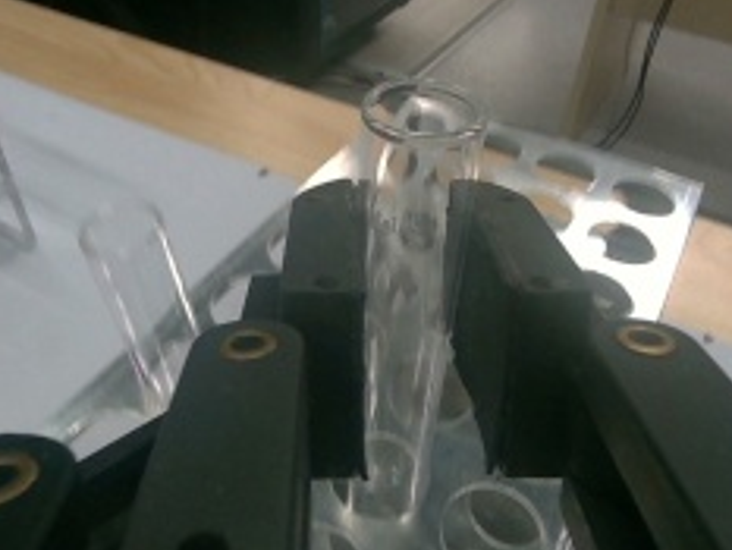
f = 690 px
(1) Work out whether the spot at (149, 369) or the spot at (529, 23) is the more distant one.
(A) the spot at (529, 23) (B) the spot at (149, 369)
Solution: (A) the spot at (529, 23)
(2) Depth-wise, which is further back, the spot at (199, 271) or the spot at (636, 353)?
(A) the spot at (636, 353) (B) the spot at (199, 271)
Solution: (B) the spot at (199, 271)
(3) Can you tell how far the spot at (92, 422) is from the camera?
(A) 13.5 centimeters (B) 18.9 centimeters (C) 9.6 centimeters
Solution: (A) 13.5 centimeters
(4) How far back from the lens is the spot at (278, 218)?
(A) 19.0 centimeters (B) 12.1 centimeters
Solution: (A) 19.0 centimeters
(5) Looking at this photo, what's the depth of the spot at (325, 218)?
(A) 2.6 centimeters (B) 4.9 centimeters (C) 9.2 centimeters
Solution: (C) 9.2 centimeters
